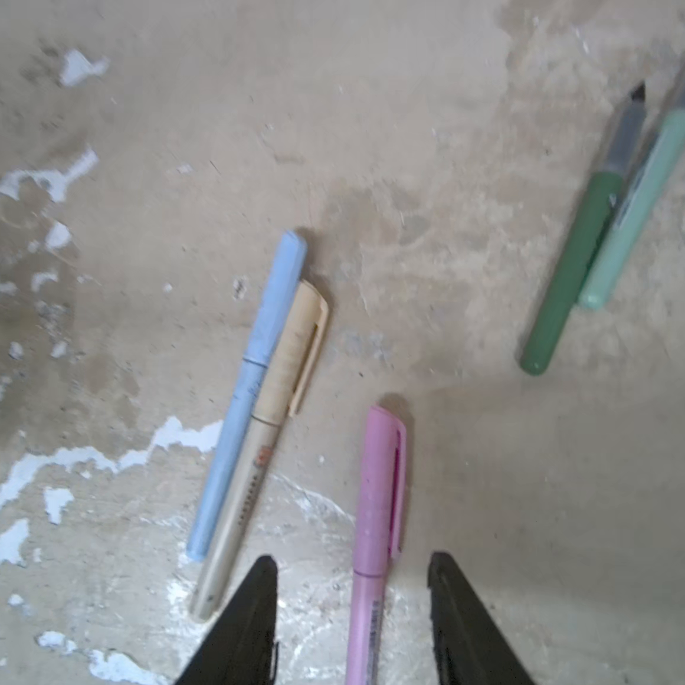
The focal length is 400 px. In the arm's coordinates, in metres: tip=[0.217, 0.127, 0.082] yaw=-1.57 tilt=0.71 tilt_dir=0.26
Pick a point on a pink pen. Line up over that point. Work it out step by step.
Pink pen: pixel (383, 448)
Going straight down, the gripper lands at: (378, 529)
Gap right in the picture ≈ 0.003 m
Gap up in the picture ≈ 0.028 m
Picture right, in the arm's axes = (cos(yaw), sin(yaw)) = (cos(-1.57), sin(-1.57)) = (0.001, -1.000)
Picture up, in the arm's axes = (-sin(yaw), cos(yaw)) = (1.000, 0.001)
Move = gap right * picture right + gap up * picture up = 0.003 * (0.001, -1.000) + 0.028 * (1.000, 0.001) = (0.028, -0.003) m
New position = tip + move = (0.217, 0.127) + (0.028, -0.003) = (0.245, 0.124) m
Length of the move = sqrt(0.028^2 + (-0.003)^2) = 0.028 m
Lined up before moving (within 0.02 m)? 0.028 >= 0.02, so no
